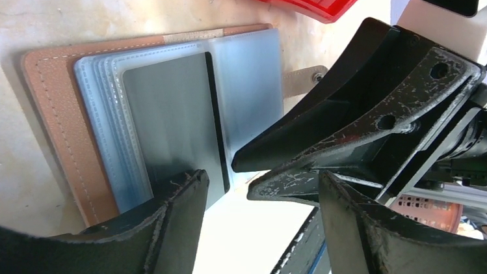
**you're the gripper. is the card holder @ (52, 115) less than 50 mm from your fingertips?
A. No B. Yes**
A. No

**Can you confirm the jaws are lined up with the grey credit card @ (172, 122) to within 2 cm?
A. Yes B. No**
B. No

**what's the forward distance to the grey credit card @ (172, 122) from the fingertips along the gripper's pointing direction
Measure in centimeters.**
1.1 cm

